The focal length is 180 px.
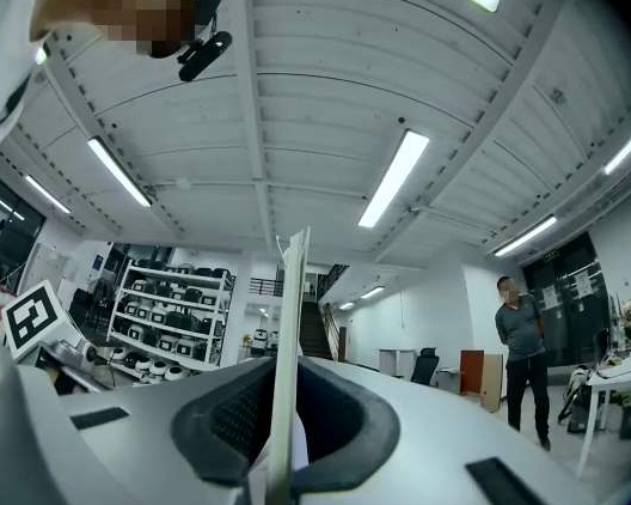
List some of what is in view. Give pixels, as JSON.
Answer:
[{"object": "notebook", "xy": [288, 359]}]

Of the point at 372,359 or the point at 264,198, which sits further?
the point at 372,359

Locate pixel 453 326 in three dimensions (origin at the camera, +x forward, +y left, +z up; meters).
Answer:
(2.582, -2.381, -1.185)

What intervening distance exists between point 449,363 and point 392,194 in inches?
114.44

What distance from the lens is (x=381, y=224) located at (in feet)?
9.351

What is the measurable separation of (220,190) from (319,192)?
4.580 feet

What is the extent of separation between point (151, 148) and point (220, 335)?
2859mm

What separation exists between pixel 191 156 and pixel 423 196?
2.927m

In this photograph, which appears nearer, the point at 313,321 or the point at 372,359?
the point at 372,359

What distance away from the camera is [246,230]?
126.42 inches

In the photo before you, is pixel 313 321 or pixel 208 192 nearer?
pixel 208 192

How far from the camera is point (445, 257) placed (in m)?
3.115

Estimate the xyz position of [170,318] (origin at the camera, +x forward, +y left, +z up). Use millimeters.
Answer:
(2295, 2383, -1076)

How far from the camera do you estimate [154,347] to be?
209.2cm

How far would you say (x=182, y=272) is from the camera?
2715 mm

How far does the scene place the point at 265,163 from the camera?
1939mm

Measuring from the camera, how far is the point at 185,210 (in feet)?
8.726

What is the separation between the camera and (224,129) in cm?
152.8
